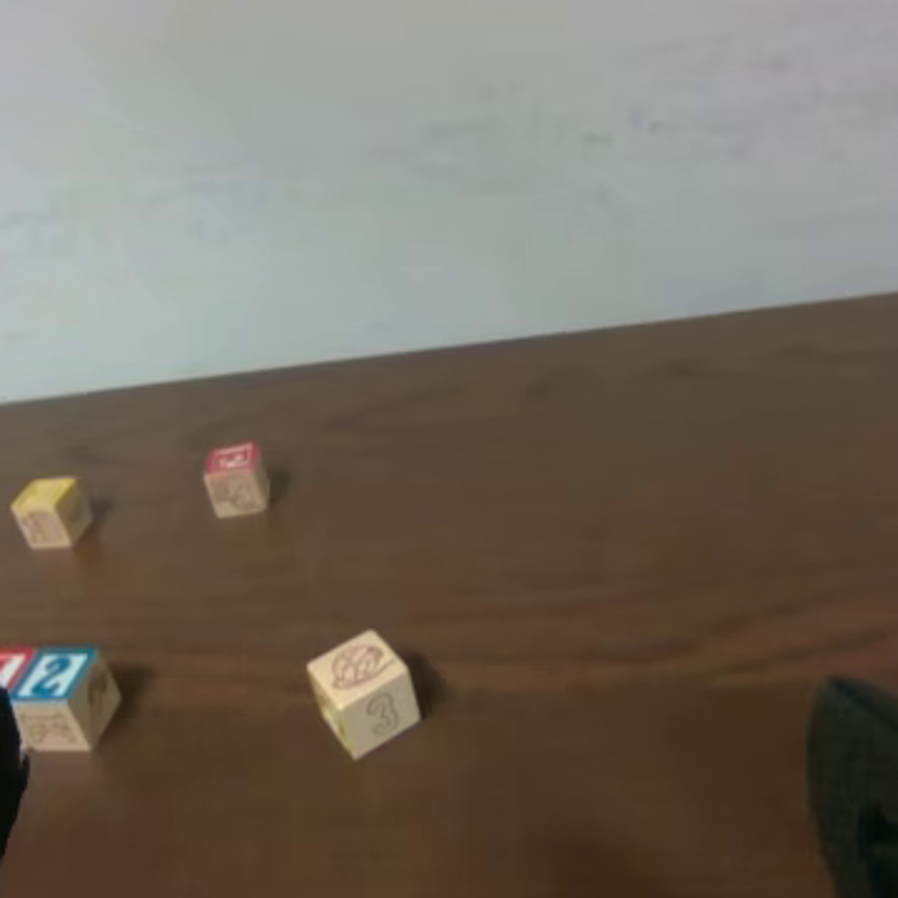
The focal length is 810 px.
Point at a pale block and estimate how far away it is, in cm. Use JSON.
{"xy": [360, 674], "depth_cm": 30.3}
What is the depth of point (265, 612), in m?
0.392
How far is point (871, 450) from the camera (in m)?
0.418
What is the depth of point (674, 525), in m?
0.394
